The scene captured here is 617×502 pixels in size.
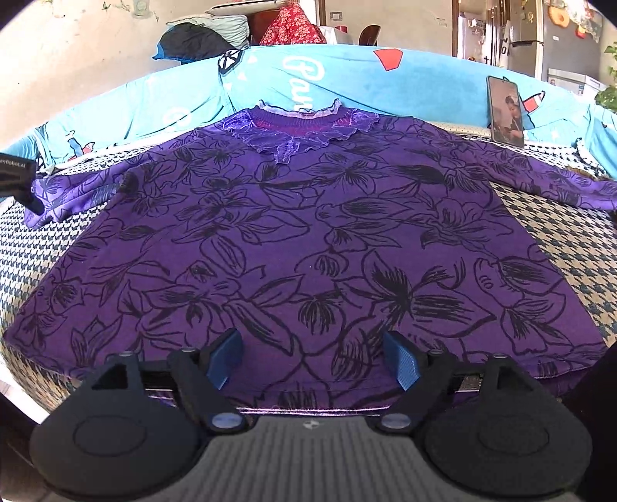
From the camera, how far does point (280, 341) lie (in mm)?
160

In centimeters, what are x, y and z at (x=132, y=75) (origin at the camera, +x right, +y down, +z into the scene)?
(-103.0, -111.9, 114.7)

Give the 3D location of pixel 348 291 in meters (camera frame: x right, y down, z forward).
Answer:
(0.024, 0.015, 0.183)

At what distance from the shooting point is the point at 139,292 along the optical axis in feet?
0.639

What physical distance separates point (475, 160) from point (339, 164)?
172 millimetres

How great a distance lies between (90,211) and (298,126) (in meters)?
0.379

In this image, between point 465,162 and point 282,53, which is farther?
point 282,53

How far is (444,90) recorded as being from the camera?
17.93 inches

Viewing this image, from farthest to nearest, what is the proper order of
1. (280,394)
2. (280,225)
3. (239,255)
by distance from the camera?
(280,225) → (239,255) → (280,394)

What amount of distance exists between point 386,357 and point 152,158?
422mm

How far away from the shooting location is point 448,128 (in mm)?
460

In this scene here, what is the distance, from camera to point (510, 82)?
0.408 meters

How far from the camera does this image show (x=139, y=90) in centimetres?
50.8

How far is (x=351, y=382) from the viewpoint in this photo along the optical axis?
0.139 meters

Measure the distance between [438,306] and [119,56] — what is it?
1.876 meters

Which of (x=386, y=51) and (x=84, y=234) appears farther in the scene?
(x=386, y=51)

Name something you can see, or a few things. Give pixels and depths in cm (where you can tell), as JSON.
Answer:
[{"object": "blue printed cover", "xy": [308, 77], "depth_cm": 48.2}, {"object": "purple blouse", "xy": [308, 239], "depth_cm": 23.0}, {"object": "phone", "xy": [506, 110], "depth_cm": 42.3}, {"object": "houndstooth-covered couch seat", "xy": [570, 239]}]

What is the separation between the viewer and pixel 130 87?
506 mm
